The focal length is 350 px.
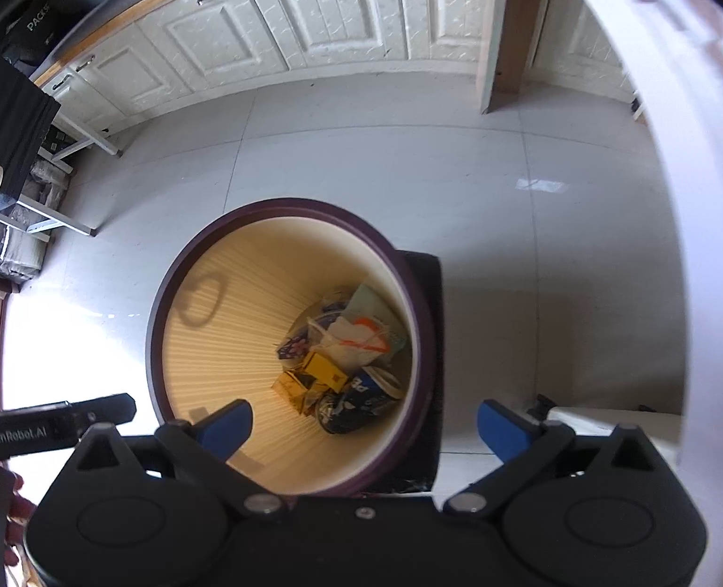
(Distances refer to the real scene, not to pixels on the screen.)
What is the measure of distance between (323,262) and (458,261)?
0.441 metres

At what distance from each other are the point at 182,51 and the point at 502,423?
1132mm

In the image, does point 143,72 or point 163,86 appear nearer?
point 143,72

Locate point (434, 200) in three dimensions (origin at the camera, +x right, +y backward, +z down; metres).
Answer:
(0.166, -0.772, -0.215)

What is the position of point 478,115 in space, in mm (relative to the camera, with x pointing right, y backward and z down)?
(303, -797, -475)

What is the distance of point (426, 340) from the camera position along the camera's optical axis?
22.8 cm

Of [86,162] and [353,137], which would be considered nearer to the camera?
[353,137]

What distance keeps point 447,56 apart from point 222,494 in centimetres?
102.1

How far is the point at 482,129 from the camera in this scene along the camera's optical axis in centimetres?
78.7

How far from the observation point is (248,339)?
0.409m

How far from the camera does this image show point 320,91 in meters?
0.899

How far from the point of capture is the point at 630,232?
0.669 metres

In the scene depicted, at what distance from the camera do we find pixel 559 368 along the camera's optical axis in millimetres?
648

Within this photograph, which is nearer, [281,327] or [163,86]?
[281,327]

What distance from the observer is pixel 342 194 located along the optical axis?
0.817m

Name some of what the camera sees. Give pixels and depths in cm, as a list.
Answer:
- round bin [173,283]: 28.1 cm
- dark crushed can [356,404]: 39.5 cm
- pale plastic bag [356,341]: 41.2 cm
- carton [314,374]: 40.5 cm

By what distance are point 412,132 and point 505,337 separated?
54.8cm

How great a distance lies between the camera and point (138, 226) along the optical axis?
93.4cm
